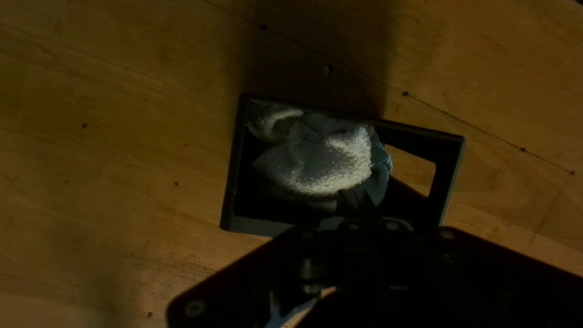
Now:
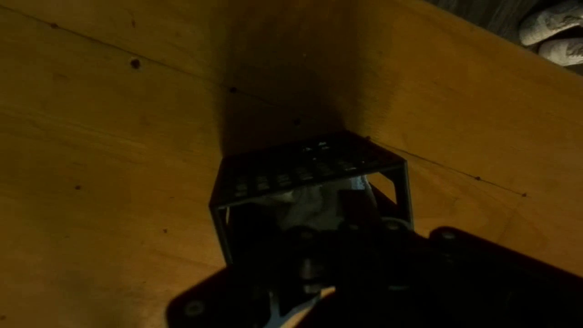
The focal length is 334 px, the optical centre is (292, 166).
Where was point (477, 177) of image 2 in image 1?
[522, 149]
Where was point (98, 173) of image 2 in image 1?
[108, 111]
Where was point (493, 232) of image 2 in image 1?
[536, 213]
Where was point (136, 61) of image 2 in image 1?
out of view
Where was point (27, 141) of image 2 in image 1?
[33, 68]
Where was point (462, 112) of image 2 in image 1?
[509, 72]
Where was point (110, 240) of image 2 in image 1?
[115, 189]
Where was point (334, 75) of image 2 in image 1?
[374, 18]
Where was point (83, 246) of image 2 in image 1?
[85, 194]
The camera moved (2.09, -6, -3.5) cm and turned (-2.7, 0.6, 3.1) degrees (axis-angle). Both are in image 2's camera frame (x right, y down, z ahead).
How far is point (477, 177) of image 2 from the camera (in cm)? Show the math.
Same point in image 1: (522, 149)
Lens distortion: small
Corrected for the turn = (522, 149) rotated by (2.7, -0.6, -3.1) degrees = (516, 121)
Parallax in y = 121 - 177 = -56 px
Pixels from centre = 121 - 166 = -45 px
Depth = (focal length · move down - pixels from centre · move ahead) / parallax = (334 · (-6) - (-45) · (-3.5)) / (-56) = (-2004 - 157.5) / (-56) = -2161.5 / (-56) = 38.6 cm
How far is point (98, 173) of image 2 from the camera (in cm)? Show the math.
Same point in image 1: (108, 111)
Lens distortion: small
Corrected for the turn = (108, 111) rotated by (2.7, -0.6, -3.1) degrees = (99, 105)
Parallax in y = 105 - 173 = -68 px
Pixels from centre = 105 - 166 = -61 px
Depth = (focal length · move down - pixels from centre · move ahead) / parallax = (334 · (-6) - (-61) · (-3.5)) / (-68) = (-2004 - 213.5) / (-68) = -2217.5 / (-68) = 32.6 cm
